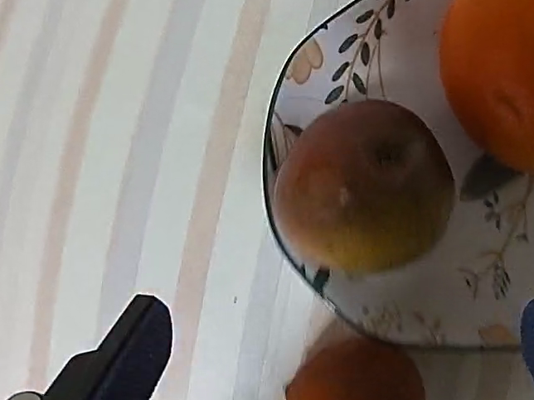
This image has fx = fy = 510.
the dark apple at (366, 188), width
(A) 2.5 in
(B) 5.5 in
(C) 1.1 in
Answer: (A) 2.5 in
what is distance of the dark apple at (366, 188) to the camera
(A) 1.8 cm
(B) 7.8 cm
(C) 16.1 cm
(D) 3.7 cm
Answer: (C) 16.1 cm
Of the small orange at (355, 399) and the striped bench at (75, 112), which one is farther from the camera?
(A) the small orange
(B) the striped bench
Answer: (B) the striped bench
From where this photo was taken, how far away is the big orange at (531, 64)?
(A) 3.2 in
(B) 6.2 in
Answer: (B) 6.2 in
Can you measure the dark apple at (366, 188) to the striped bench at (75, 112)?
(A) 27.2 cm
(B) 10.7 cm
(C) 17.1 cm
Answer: (C) 17.1 cm
